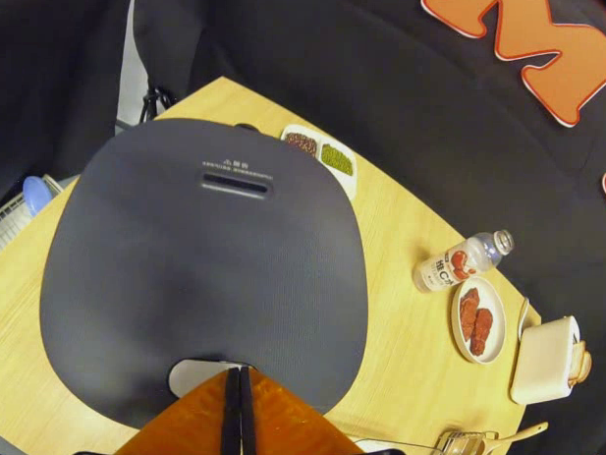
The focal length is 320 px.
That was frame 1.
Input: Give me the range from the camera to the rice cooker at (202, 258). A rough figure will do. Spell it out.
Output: Eighteen centimetres.
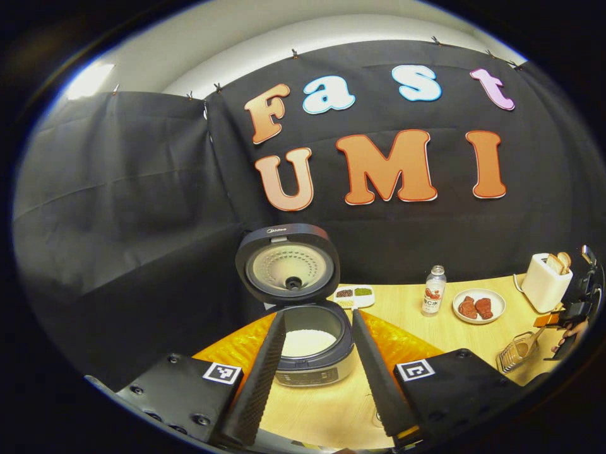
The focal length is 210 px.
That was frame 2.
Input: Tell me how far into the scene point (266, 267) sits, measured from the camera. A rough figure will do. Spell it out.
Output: Forty-six centimetres.
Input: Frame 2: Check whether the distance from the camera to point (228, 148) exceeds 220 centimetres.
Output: No.
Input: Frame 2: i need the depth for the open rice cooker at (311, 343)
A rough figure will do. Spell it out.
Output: Forty-four centimetres.
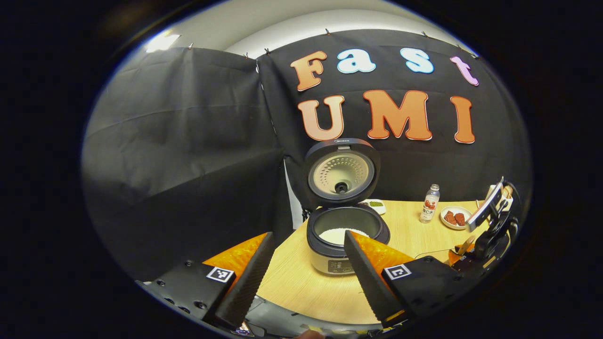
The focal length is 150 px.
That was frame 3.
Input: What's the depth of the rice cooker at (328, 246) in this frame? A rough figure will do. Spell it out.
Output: Thirty-three centimetres.
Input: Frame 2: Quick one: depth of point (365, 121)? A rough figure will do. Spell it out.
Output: Sixty-four centimetres.
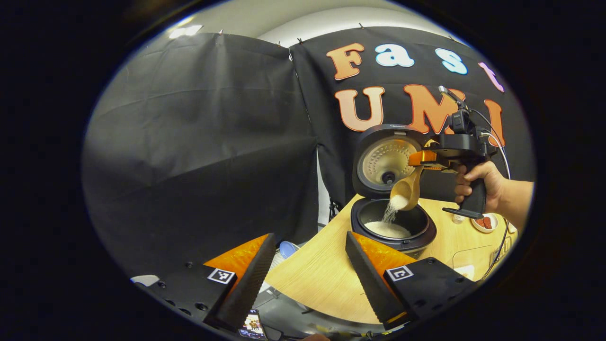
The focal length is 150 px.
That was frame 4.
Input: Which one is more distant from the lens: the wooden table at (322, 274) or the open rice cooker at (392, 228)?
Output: The open rice cooker.
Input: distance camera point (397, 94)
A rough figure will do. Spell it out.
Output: Fifty-nine centimetres.
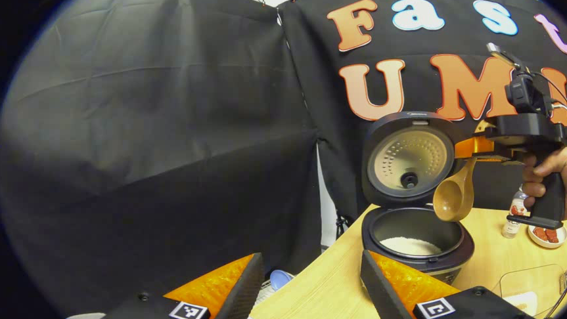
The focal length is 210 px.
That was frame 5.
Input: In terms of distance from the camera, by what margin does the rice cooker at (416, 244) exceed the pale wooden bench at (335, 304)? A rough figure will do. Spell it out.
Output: Six centimetres.
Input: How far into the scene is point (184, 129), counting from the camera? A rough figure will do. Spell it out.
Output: Sixty-three centimetres.
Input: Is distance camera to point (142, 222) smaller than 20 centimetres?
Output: No.
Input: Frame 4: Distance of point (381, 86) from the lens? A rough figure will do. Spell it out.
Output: Sixty-four centimetres.
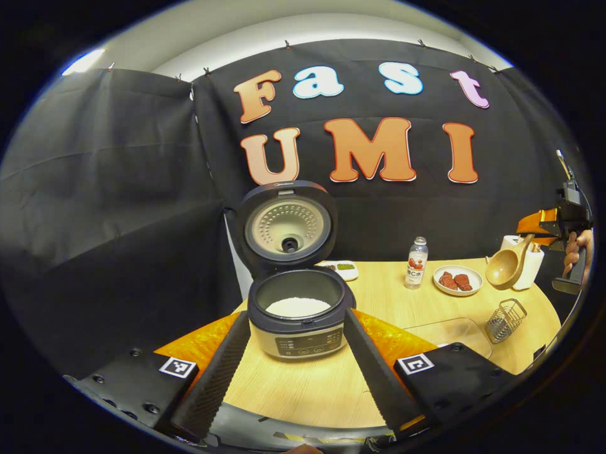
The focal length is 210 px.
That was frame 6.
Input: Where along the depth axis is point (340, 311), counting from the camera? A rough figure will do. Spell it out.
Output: Thirty-five centimetres.
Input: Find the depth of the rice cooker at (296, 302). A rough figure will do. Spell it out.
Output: Fifty-one centimetres.
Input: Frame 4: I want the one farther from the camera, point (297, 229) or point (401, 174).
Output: Point (297, 229).
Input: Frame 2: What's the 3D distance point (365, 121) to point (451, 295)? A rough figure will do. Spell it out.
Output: Eighty-one centimetres.
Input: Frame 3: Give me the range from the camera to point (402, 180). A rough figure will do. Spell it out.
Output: Seventy-one centimetres.
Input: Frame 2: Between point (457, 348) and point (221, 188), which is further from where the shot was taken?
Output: Point (221, 188).
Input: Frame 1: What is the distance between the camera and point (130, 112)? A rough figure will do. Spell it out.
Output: Ninety-seven centimetres.
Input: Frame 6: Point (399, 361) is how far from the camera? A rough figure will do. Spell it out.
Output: Seven centimetres.
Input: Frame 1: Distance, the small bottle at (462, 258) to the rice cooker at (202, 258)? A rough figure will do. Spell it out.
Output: Forty-two centimetres.
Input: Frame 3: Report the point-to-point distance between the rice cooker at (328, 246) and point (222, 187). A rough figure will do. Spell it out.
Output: Sixty-three centimetres.
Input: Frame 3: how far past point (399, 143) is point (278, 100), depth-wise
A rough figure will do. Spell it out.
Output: Thirty-six centimetres.
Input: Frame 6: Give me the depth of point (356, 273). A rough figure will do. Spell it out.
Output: Seventy-five centimetres.
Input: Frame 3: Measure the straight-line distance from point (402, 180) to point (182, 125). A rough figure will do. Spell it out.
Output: One hundred seventeen centimetres.
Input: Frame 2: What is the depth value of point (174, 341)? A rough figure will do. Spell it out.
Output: Sixty-four centimetres.
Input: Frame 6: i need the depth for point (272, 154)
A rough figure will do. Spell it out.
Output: Ninety centimetres.
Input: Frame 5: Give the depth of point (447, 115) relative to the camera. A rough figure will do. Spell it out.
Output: Sixty-one centimetres.
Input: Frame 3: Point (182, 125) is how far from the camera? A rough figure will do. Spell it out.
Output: Fifty centimetres.
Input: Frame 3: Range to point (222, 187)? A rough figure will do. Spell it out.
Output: Seventy centimetres.
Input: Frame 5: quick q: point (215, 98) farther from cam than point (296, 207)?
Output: No.
